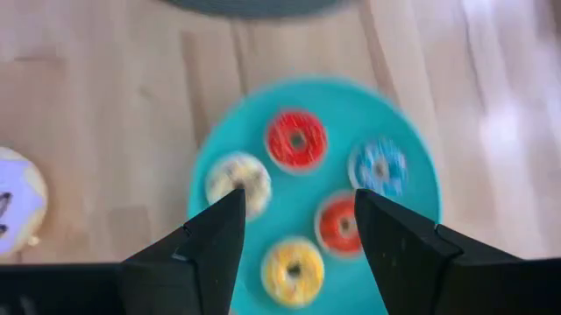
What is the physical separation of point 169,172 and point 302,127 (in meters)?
0.109

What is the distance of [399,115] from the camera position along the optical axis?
0.228 metres

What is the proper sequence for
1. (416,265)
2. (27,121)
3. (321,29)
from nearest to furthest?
1. (416,265)
2. (27,121)
3. (321,29)

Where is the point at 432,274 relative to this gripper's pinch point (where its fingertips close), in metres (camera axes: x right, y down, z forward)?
(0.025, 0.009, -0.044)

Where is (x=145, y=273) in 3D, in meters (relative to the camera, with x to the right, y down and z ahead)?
(-0.018, 0.016, 0.039)

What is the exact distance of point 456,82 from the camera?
0.273 metres

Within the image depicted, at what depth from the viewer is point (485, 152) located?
272mm

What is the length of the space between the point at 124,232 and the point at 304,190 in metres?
0.140

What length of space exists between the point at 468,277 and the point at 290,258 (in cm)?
16.7

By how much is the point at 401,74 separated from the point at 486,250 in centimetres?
23.2

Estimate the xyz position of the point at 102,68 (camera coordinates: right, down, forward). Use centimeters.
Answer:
(-13.6, -6.7, 21.7)

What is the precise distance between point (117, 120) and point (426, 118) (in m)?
0.265

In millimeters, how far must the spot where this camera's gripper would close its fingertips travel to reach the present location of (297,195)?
122

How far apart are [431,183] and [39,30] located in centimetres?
32.3

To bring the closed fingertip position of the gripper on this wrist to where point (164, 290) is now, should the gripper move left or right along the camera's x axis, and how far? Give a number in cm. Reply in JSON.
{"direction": "left", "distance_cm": 2.8}

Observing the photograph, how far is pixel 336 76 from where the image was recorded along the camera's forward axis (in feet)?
0.826

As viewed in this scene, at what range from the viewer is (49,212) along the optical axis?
20.4 cm

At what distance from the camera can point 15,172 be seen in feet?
0.607

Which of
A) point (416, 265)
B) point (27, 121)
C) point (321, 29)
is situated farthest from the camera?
point (321, 29)

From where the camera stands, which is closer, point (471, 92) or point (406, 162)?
point (406, 162)

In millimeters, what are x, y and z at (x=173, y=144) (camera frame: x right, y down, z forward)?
(-82, -9, 223)

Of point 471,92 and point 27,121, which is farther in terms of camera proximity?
point 471,92

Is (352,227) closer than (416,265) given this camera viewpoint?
No

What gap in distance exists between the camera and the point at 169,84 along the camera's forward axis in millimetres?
226

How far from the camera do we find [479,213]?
266 mm

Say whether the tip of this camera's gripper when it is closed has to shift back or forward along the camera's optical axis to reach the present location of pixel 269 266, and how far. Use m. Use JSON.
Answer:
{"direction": "forward", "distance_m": 0.100}

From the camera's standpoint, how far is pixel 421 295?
7.0cm
